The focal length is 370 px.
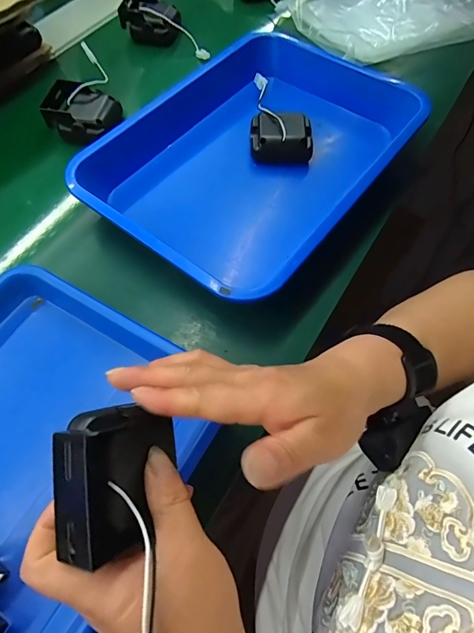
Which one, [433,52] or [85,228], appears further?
[433,52]

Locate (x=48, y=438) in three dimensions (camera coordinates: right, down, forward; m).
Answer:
(-0.162, 0.104, 0.319)

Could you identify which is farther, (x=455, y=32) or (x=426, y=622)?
(x=455, y=32)

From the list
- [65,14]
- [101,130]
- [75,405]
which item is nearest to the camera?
[75,405]

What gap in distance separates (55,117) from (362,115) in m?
0.387

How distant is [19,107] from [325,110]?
46.2 centimetres

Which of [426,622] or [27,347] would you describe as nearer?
[426,622]

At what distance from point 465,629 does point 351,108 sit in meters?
0.523

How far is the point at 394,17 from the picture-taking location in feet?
1.900

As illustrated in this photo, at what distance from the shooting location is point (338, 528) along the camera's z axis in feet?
0.922

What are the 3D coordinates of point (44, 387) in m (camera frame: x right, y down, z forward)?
(-0.175, 0.064, 0.337)

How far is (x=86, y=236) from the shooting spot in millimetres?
408

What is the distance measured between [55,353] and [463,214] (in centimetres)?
103.7

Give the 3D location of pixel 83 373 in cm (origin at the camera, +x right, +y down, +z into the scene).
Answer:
(-14.1, 5.2, 34.1)

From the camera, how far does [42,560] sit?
0.578ft

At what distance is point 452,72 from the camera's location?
56.4cm

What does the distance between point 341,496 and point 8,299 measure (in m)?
0.347

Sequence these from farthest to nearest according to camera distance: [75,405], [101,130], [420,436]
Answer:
[101,130], [75,405], [420,436]

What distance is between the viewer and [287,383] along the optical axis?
21.0cm

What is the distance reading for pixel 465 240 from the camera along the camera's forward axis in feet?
3.392

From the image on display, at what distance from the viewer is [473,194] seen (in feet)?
3.068

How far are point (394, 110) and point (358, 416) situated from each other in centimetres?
41.2

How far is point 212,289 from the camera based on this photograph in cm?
31.8
